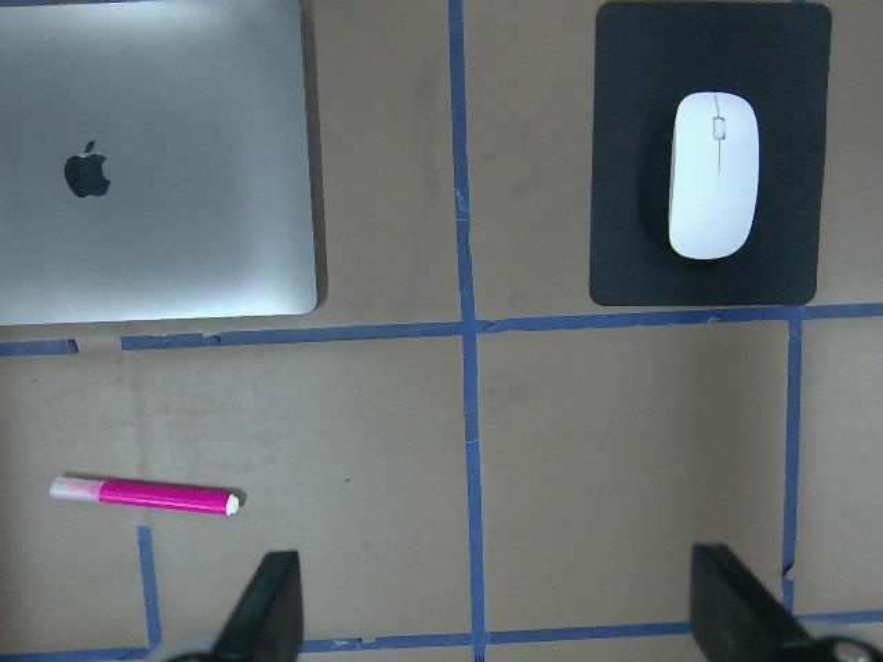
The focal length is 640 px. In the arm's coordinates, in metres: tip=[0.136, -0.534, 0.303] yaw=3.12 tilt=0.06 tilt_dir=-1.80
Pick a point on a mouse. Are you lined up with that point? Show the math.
Mouse: at (715, 144)
Spot straight below the gripper: (456, 389)
Offset right in the image ≈ 0.175 m
Offset up in the image ≈ 0.168 m
Image right, in the arm's axes = (cos(yaw), sin(yaw)) = (cos(3.12), sin(3.12)) = (-1.000, 0.022)
Image up, in the arm's axes = (-sin(yaw), cos(yaw)) = (-0.022, -1.000)
Move = offset right × image right + offset up × image up = 0.175 × (-1.000, 0.022) + 0.168 × (-0.022, -1.000) = (-0.179, -0.164) m
Goal = tip + move = (0.136, -0.534) + (-0.179, -0.164) = (-0.043, -0.698) m
Length of the move = √((-0.179)² + (-0.164)²) = 0.243 m
Lined up (within 0.02 m)? 0.243 ≥ 0.02, so no
